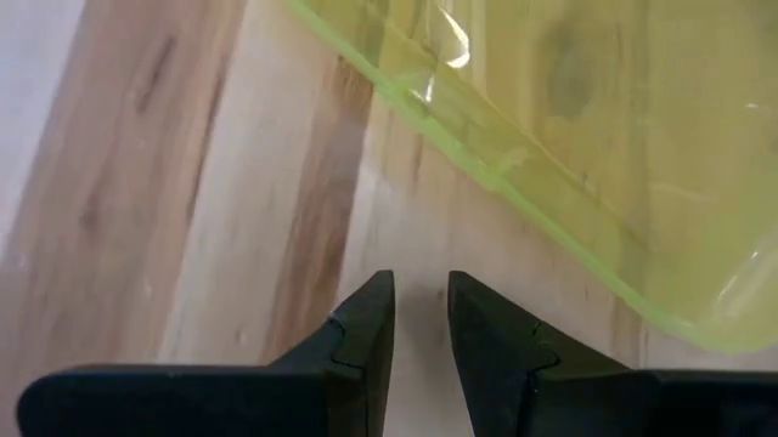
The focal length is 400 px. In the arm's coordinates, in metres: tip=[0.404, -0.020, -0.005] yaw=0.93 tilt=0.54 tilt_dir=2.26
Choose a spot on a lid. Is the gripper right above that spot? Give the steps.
Lid: pixel (534, 145)
Going straight down, the gripper lands at: (423, 290)
Gap right in the image ≈ 0.037 m
Gap up in the image ≈ 0.046 m
Image right, in the arm's axes = (cos(yaw), sin(yaw)) = (cos(0.93), sin(0.93)) = (0.598, 0.802)
Image up, in the arm's axes = (-sin(yaw), cos(yaw)) = (-0.802, 0.598)
Move = gap right · image right + gap up · image up = 0.037 · (0.598, 0.802) + 0.046 · (-0.802, 0.598) = (-0.015, 0.057) m
Target = tip + move = (0.404, -0.020) + (-0.015, 0.057) = (0.389, 0.037) m
Distance to move = √((-0.015)² + 0.057²) = 0.059 m
Lined up (within 0.02 m)? 0.059 ≥ 0.02, so no
